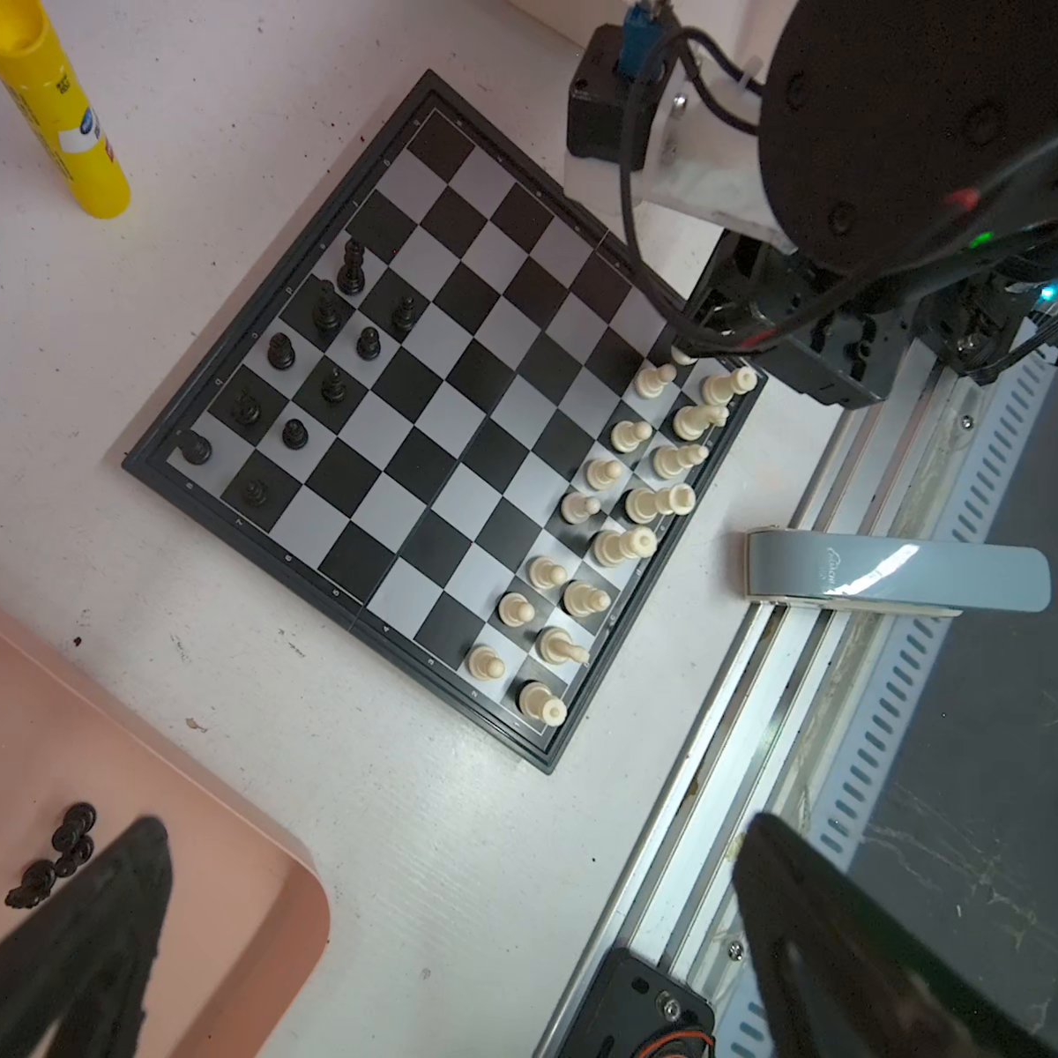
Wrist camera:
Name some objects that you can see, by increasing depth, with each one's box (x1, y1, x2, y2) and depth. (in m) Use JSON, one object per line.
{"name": "white chess piece", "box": [466, 644, 507, 681], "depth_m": 0.287}
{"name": "black chess piece", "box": [338, 239, 365, 296], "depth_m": 0.288}
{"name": "white chess piece", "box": [538, 627, 590, 665], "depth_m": 0.295}
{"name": "white chess piece", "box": [518, 681, 567, 727], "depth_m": 0.295}
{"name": "black and white chessboard", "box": [124, 71, 736, 771], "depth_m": 0.299}
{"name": "white chess piece", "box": [563, 581, 611, 618], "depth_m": 0.303}
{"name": "white chess piece", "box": [592, 526, 656, 567], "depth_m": 0.308}
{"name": "white chess piece", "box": [624, 483, 697, 525], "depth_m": 0.314}
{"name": "white chess piece", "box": [652, 443, 709, 480], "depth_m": 0.321}
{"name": "white chess piece", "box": [674, 405, 728, 441], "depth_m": 0.324}

